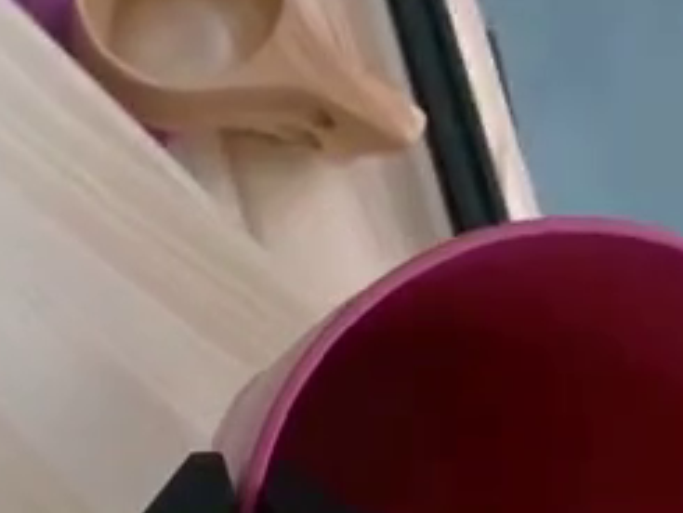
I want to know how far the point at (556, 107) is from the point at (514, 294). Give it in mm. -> 1406 mm
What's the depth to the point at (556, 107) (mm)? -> 1490 mm
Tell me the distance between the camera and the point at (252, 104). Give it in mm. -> 379 mm
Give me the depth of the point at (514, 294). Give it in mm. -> 133 mm
